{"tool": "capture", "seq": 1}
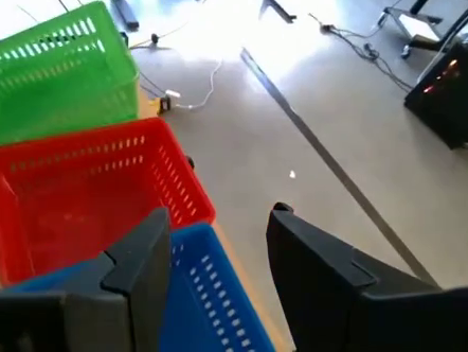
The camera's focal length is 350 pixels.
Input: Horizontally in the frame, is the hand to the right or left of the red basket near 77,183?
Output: right
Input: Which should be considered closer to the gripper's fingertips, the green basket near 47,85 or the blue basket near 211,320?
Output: the blue basket
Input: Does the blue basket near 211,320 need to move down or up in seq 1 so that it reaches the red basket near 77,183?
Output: up
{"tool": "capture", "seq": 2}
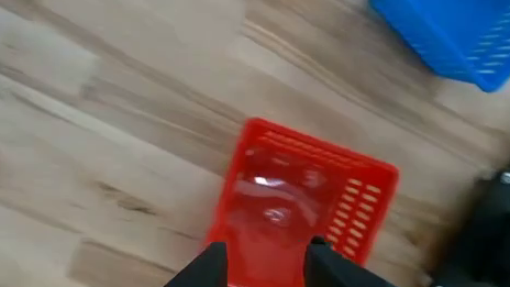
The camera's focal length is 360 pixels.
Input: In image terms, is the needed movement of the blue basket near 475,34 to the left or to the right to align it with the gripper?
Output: left
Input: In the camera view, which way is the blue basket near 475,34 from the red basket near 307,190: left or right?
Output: right
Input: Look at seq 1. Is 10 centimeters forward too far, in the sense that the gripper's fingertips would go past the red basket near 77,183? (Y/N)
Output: N
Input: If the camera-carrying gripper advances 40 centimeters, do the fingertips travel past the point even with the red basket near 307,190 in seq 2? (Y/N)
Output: Y
